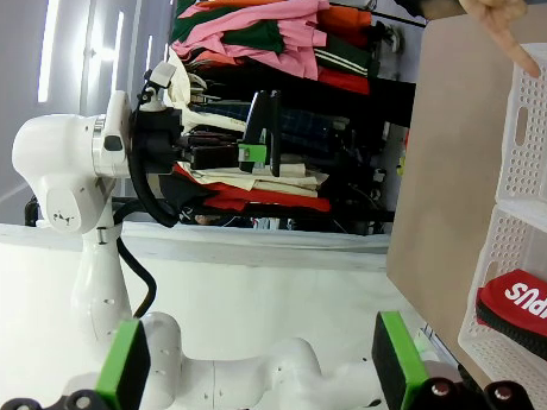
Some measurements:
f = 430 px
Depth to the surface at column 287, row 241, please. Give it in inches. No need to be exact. ~90 in
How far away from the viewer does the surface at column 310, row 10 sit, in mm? ~1565 mm
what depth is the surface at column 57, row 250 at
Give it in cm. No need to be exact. ~166 cm
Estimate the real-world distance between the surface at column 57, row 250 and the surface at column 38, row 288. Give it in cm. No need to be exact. ~21 cm
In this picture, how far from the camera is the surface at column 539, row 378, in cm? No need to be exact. ~46 cm
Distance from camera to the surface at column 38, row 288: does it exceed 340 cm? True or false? false
